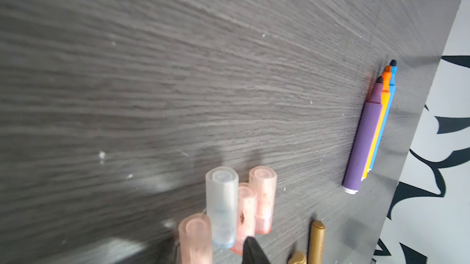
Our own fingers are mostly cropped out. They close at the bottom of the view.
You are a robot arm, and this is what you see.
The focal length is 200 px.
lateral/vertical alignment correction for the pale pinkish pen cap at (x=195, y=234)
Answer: Left: 0.6 centimeters / up: 1.1 centimeters.
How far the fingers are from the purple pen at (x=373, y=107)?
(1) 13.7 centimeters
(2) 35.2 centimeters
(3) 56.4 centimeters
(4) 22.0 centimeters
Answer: 4
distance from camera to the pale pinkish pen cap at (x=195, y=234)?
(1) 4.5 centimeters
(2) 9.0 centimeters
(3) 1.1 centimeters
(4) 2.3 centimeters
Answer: 2
